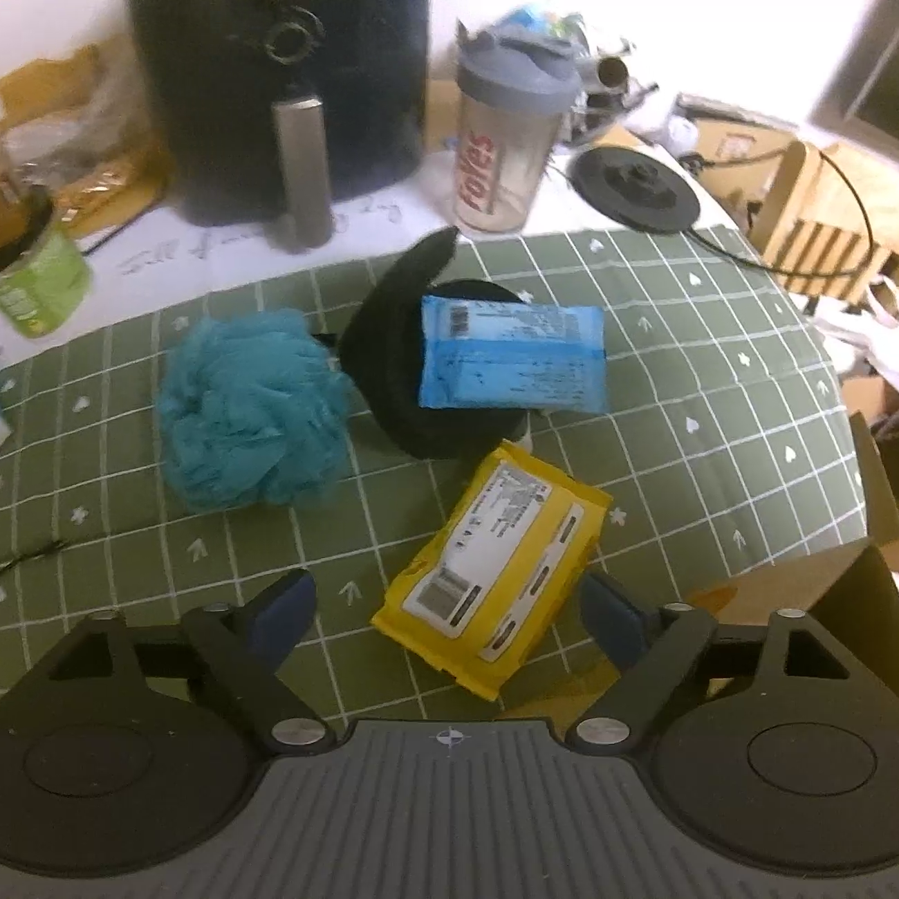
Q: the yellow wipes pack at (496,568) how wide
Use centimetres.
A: 9 centimetres
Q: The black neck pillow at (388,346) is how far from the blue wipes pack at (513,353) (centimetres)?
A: 9 centimetres
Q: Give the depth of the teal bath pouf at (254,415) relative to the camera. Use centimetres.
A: 26 centimetres
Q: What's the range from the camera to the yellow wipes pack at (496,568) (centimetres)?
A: 29 centimetres
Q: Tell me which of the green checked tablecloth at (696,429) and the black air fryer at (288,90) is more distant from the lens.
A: The green checked tablecloth
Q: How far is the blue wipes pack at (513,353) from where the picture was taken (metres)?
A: 0.33 metres
